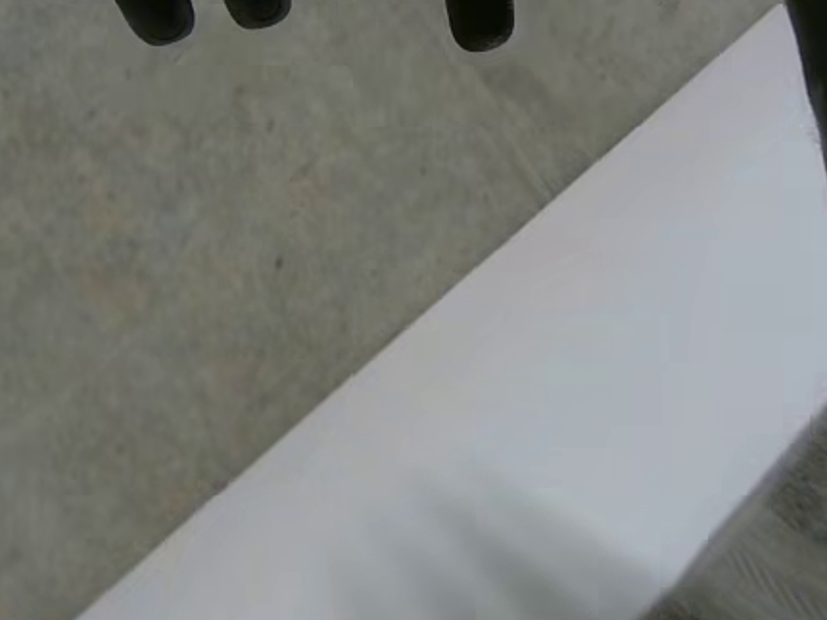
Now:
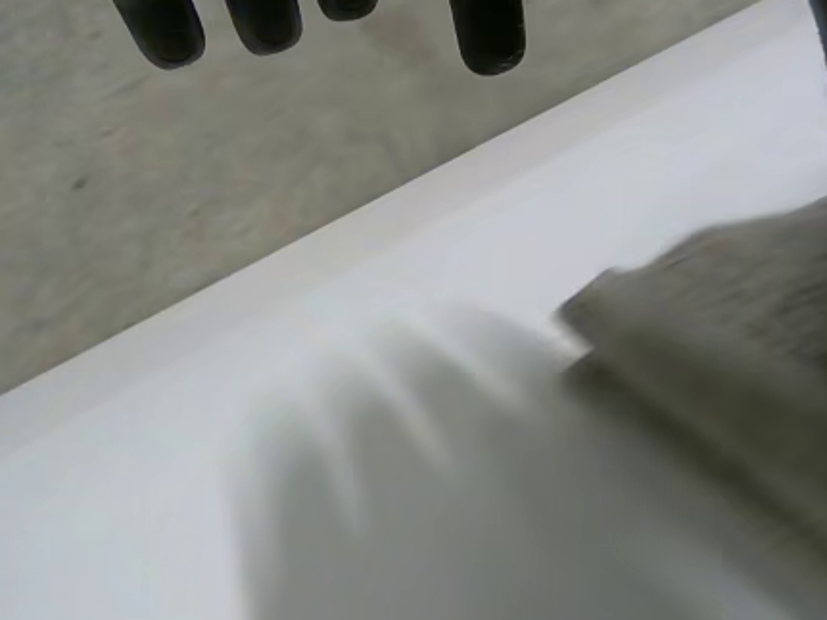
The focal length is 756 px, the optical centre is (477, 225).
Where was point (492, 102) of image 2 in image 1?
[597, 122]
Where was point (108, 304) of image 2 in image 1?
[319, 367]
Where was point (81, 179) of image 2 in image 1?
[279, 259]
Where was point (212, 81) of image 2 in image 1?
[369, 150]
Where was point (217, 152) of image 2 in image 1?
[386, 212]
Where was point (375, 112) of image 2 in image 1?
[507, 150]
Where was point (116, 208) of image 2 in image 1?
[311, 279]
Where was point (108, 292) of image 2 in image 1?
[317, 356]
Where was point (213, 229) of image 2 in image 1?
[394, 281]
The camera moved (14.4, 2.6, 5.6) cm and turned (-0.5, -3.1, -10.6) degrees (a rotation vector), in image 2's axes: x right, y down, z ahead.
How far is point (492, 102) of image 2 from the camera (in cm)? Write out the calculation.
Match in image 1: (597, 122)
Lens distortion: small
Without the rotation = (597, 122) rotated by (0.5, 3.1, 10.6) degrees = (657, 142)
Parallax in x = 657 - 492 = 165 px
Pixels from centre = 657 - 477 = 180 px
Depth = (focal length * move right - pixels from centre * move ahead) / parallax = (756 * 14.4 - 180 * 5.6) / 165 = (10886.4 - 1008) / 165 = 9878.4 / 165 = 59.9 cm
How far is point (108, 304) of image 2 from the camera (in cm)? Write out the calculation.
Match in image 1: (319, 367)
Lens distortion: small
Without the rotation = (319, 367) rotated by (0.5, 3.1, 10.6) degrees = (339, 331)
Parallax in x = 339 - 108 = 231 px
Pixels from centre = 339 - 477 = -138 px
Depth = (focal length * move right - pixels from centre * move ahead) / parallax = (756 * 14.4 - (-138) * 5.6) / 231 = (10886.4 - (-772.8)) / 231 = 11659.2 / 231 = 50.5 cm
